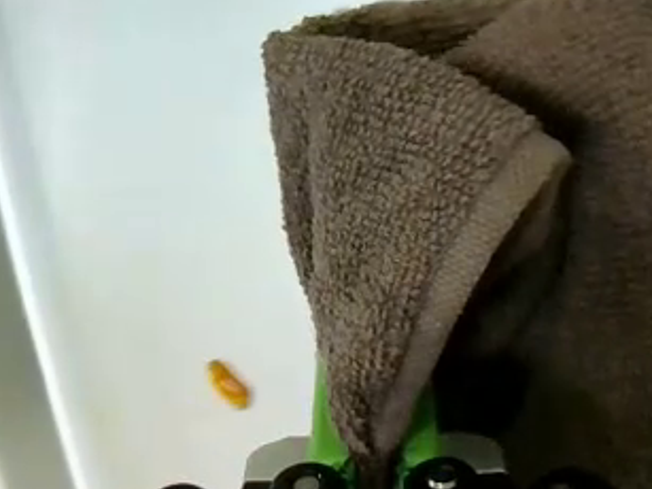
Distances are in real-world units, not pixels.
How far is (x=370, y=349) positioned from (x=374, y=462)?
1.7cm

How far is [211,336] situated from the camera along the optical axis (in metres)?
0.199

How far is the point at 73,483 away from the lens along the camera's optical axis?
24.3 centimetres

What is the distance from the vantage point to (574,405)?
0.138 metres

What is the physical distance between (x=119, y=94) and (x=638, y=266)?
130mm

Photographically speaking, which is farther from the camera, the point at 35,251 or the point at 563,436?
the point at 35,251

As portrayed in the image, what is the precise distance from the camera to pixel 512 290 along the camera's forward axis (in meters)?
0.131

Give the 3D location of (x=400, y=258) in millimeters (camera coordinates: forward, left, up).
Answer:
(117, -11, -2)

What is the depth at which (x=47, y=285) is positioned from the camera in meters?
0.222

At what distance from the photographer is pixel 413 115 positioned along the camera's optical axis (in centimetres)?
11.9

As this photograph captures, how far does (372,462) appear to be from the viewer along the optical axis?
0.382 ft

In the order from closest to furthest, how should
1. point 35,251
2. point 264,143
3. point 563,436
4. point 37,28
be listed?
point 563,436 → point 264,143 → point 37,28 → point 35,251

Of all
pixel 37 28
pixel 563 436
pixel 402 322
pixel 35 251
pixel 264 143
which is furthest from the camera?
pixel 35 251

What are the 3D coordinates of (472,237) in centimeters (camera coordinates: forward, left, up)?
(11.3, -2.2, 0.1)

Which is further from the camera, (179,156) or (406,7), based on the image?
(179,156)

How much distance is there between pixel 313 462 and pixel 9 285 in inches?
5.90

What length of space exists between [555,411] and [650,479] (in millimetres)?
24

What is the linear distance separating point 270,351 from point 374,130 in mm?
86

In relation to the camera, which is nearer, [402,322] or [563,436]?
[402,322]

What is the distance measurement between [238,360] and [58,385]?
0.074 meters

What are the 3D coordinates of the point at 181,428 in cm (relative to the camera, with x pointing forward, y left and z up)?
(21.4, 4.0, -5.3)

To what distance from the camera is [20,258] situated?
0.224m

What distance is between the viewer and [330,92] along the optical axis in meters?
0.126
